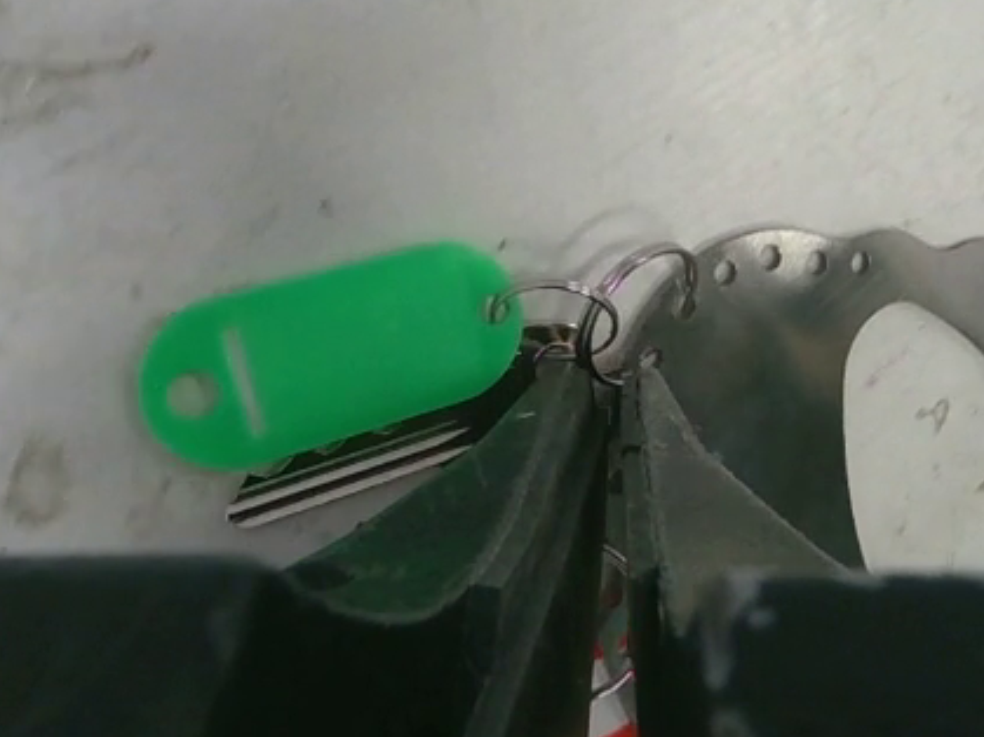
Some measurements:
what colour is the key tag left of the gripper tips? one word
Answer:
Green
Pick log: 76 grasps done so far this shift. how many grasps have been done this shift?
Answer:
76 grasps
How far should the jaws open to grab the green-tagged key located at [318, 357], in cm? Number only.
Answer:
2.2
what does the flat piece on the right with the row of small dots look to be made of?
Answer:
shiny metal
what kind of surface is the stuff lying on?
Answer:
It's a pale, off-white surface with some scuffs and dirt marks.
